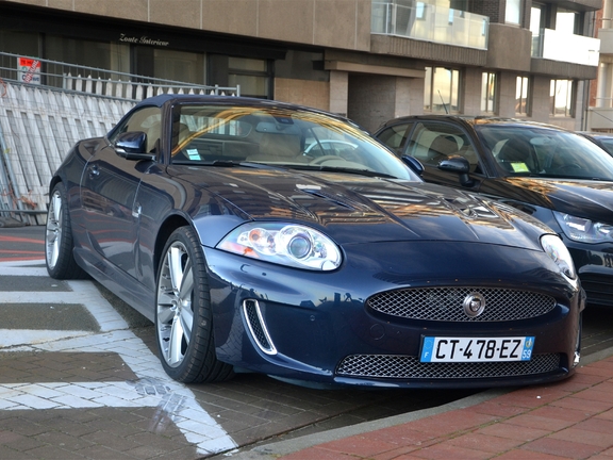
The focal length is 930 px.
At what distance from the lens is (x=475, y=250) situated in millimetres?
4200

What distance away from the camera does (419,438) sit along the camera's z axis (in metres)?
3.57

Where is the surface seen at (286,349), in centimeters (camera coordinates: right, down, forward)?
(-8, 51, 392)

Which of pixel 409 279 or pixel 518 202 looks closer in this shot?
pixel 409 279

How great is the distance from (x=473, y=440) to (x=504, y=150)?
4487 mm

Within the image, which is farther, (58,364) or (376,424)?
(58,364)

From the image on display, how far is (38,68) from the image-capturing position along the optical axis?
15216 mm

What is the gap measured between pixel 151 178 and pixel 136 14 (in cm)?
1616

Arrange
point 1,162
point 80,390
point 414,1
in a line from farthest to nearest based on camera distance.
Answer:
1. point 414,1
2. point 1,162
3. point 80,390

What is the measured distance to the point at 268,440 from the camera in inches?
147

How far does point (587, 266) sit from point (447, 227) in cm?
221

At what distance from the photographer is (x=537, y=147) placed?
25.6 ft

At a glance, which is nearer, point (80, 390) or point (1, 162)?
point (80, 390)

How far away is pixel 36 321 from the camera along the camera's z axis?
561 centimetres

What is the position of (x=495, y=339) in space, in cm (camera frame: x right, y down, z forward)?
(83, 48, 407)

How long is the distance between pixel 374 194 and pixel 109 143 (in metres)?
2.38

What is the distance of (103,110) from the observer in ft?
41.8

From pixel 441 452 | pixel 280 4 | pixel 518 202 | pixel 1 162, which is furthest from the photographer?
pixel 280 4

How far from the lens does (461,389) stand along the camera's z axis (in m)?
4.35

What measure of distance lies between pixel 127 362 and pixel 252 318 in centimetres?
116

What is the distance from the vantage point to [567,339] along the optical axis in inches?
172

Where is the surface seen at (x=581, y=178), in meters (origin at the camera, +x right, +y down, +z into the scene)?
(2.20, -0.41, 7.42)

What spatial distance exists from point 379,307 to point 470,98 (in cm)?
3117
